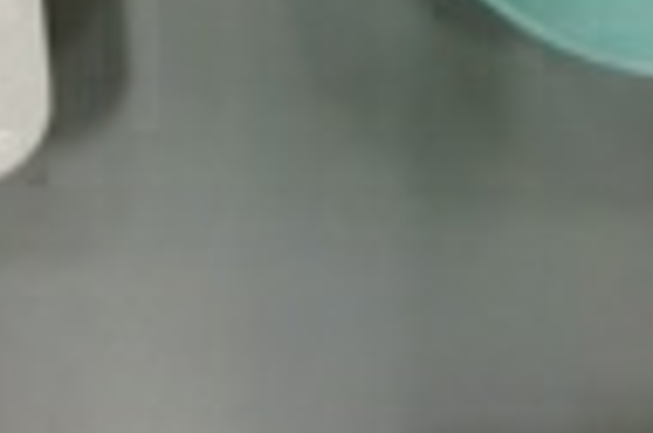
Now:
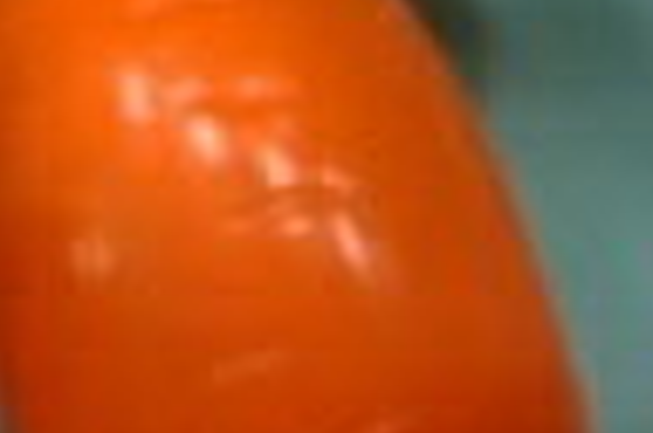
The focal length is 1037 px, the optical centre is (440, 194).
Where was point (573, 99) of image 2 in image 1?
out of view
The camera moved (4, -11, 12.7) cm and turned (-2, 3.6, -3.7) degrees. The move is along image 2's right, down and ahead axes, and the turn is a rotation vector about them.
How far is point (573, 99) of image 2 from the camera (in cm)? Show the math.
Match in image 1: out of view, so can't triangulate
Depth ≈ 8.2 cm
